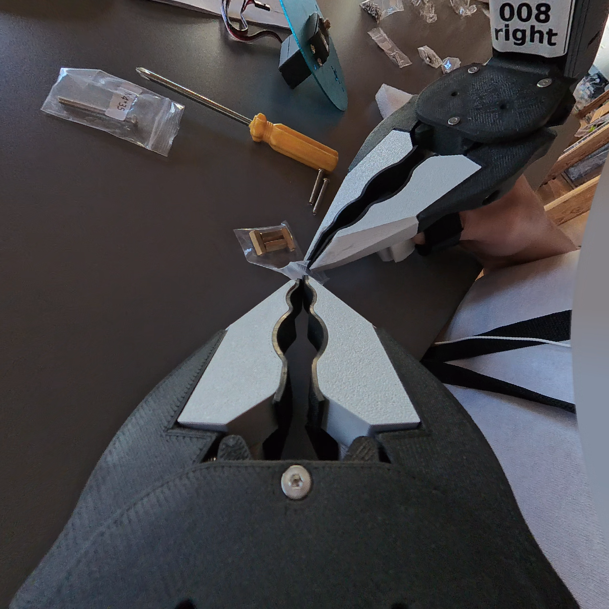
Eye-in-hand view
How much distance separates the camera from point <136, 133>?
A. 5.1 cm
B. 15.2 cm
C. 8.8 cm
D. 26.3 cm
B
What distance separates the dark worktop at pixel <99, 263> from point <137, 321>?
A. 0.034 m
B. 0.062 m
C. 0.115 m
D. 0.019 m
A
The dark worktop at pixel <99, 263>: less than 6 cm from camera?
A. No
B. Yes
A
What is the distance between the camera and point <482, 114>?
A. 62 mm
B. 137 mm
B
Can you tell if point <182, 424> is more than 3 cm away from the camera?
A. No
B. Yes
B
